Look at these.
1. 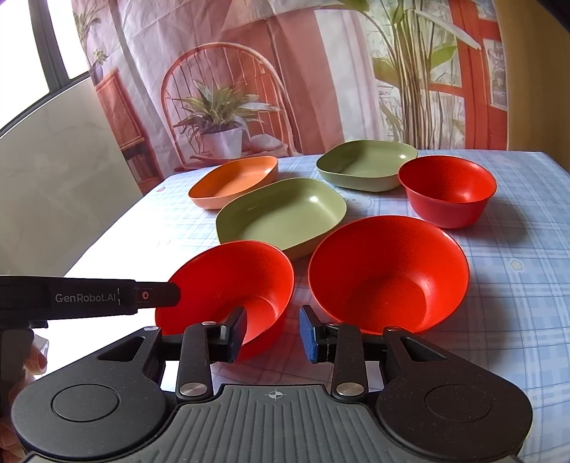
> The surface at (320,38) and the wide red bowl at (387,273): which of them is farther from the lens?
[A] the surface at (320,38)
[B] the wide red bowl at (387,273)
[A] the surface at (320,38)
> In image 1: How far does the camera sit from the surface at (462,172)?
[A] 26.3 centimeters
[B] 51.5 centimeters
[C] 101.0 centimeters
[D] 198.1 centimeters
[A] 26.3 centimeters
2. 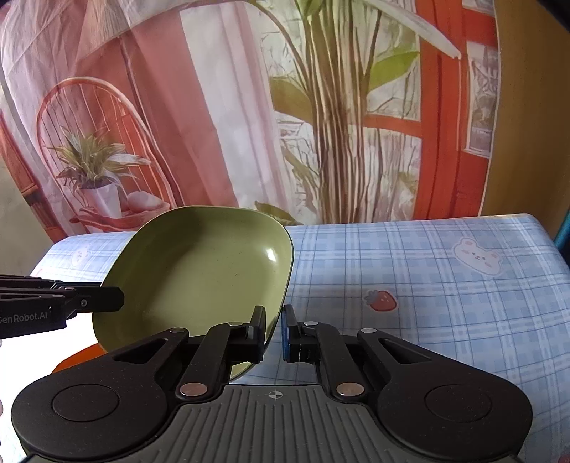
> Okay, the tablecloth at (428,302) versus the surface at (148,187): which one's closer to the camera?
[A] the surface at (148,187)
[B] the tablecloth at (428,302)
[B] the tablecloth at (428,302)
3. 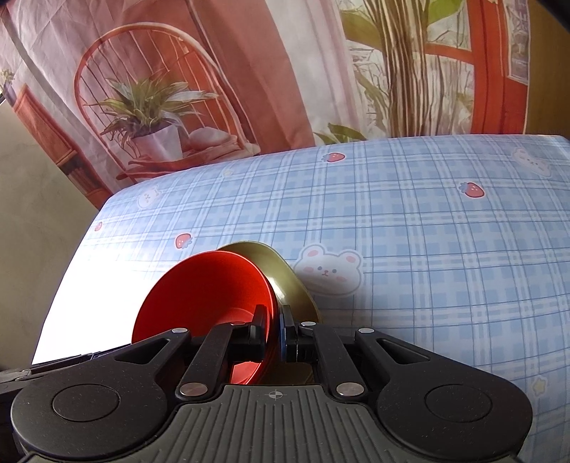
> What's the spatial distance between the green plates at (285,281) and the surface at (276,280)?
0.9 centimeters
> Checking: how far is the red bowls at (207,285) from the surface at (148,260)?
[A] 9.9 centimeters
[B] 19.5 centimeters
[B] 19.5 centimeters
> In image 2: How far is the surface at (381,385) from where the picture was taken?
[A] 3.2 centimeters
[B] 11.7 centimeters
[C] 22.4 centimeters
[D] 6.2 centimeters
[D] 6.2 centimeters
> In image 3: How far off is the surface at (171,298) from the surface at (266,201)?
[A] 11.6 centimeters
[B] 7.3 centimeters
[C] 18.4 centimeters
[C] 18.4 centimeters
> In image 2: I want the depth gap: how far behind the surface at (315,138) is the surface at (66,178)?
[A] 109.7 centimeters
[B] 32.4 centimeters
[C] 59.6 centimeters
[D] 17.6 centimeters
[D] 17.6 centimeters
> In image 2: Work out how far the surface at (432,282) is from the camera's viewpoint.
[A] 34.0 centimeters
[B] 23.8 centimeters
[B] 23.8 centimeters
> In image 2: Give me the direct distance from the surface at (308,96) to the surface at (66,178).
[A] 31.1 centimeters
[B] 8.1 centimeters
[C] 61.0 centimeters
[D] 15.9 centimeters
[C] 61.0 centimeters
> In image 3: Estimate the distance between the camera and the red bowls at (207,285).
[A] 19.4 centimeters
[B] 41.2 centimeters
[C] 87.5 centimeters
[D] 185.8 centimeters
[A] 19.4 centimeters
